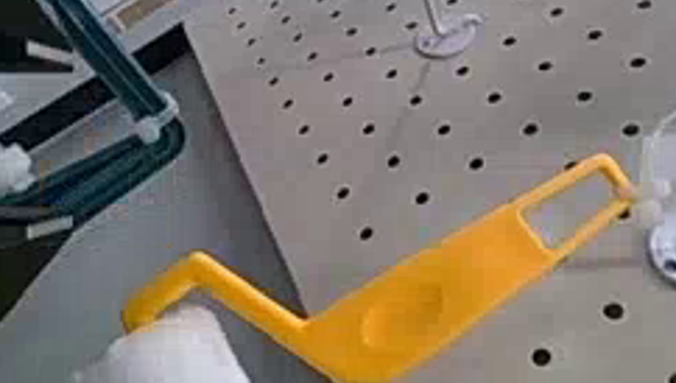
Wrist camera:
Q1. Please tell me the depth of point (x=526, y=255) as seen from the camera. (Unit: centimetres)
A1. About 15.5 centimetres.

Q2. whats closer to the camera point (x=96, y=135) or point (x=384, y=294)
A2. Point (x=384, y=294).

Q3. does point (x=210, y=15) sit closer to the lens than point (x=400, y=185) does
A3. No.

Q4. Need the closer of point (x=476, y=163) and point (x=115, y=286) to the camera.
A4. Point (x=476, y=163).

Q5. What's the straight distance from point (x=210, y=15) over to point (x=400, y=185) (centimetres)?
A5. About 26.2 centimetres.

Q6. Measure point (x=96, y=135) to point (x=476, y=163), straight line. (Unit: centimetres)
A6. About 32.7 centimetres.

